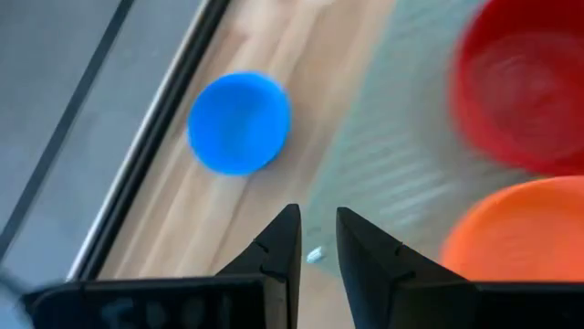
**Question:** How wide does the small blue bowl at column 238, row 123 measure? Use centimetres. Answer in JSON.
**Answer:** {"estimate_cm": 12.2}

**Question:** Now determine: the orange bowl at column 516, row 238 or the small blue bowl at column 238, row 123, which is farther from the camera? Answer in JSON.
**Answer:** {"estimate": "small blue bowl"}

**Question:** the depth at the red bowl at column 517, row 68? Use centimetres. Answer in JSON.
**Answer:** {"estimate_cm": 20.1}

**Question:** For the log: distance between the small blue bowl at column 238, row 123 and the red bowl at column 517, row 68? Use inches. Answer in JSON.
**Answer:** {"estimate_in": 11.4}

